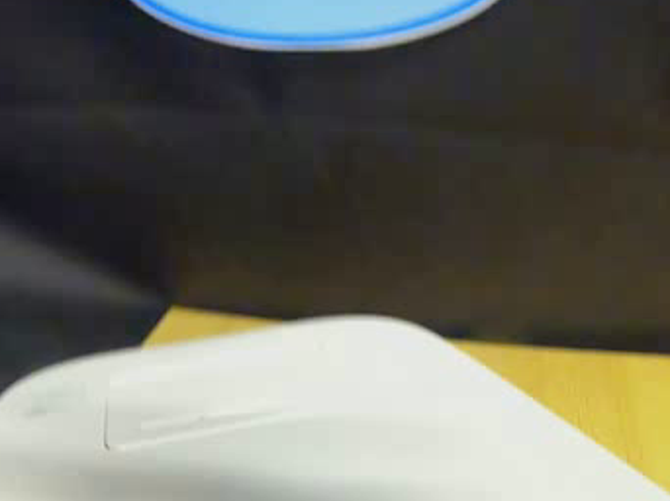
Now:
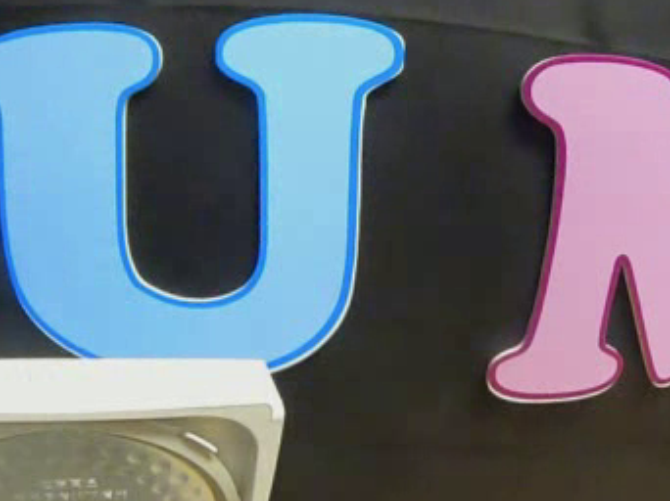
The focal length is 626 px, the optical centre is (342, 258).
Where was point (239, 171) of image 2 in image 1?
out of view
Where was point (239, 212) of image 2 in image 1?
out of view
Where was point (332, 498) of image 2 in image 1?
[499, 213]
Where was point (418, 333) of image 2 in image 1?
[617, 4]
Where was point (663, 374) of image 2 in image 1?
out of view
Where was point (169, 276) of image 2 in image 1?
out of view
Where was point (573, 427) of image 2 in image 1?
out of view
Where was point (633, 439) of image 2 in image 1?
out of view
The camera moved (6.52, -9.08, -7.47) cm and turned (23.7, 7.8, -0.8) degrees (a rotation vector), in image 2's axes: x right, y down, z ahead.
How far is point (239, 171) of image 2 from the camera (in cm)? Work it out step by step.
In image 1: out of view, so can't triangulate
Depth by eye ≈ 44.7 cm
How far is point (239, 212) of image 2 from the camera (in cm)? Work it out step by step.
In image 1: out of view, so can't triangulate
Depth by eye ≈ 45.5 cm
